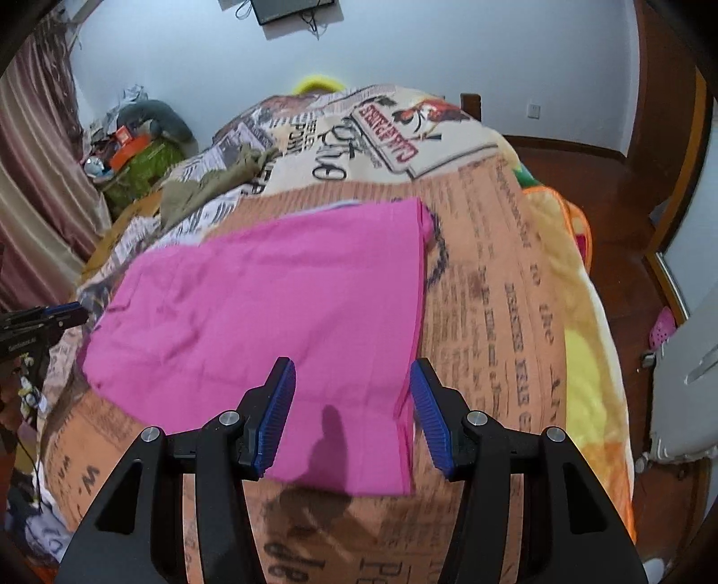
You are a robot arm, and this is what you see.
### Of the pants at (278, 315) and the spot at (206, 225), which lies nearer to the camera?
pants at (278, 315)

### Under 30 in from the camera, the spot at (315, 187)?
Yes

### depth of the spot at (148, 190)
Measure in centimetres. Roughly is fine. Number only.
121

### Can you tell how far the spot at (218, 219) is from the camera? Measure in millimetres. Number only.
393

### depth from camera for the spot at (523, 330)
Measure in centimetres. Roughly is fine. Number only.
19

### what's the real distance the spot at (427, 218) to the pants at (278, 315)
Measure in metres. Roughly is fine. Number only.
0.17

